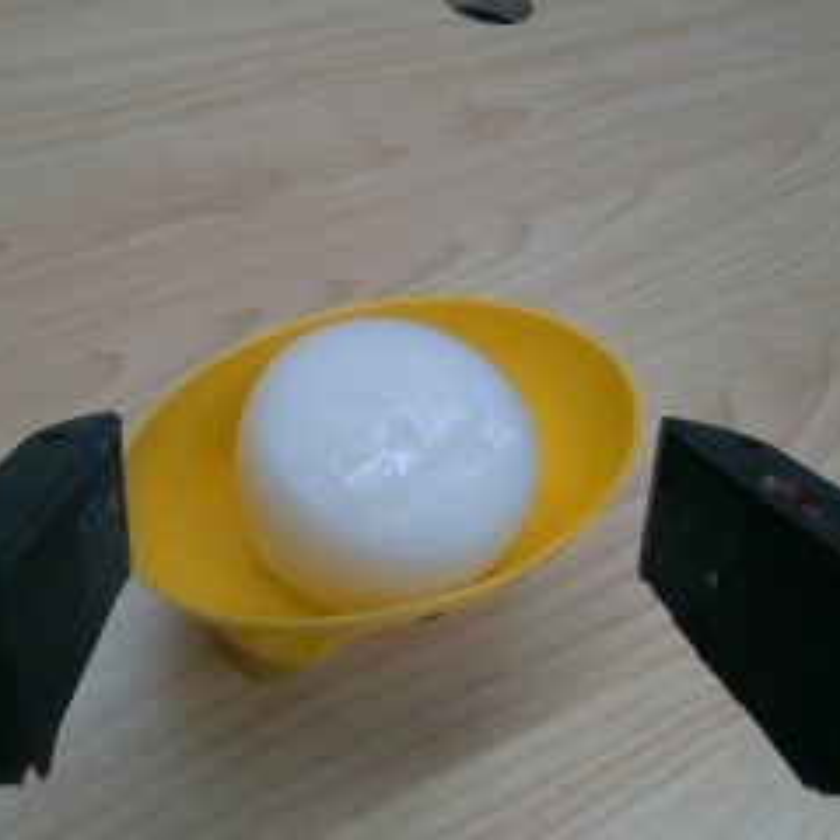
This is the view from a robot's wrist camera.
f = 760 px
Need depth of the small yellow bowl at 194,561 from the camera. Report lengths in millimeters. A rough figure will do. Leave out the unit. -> 167
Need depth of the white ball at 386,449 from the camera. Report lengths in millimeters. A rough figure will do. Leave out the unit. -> 155
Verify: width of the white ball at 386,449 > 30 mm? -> Yes.
